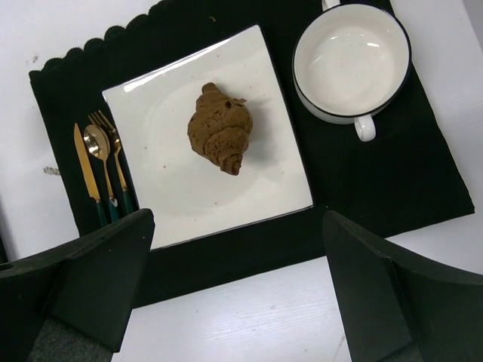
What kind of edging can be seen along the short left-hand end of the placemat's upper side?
The edging there is scalloped, with a row of small rounded bumps.
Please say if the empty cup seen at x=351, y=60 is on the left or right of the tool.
right
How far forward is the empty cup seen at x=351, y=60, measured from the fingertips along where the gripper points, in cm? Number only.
21.0
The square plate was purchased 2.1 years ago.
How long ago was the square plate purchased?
2.1 years ago
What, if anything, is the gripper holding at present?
Nothing; it is open and empty.
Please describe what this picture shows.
A brown, croissant-shaped item rests on a square white plate on a dark placemat, with gold-coloured cutlery on one side, a two-handled white cup on the other, and dark gripper fingers at the lower edge.
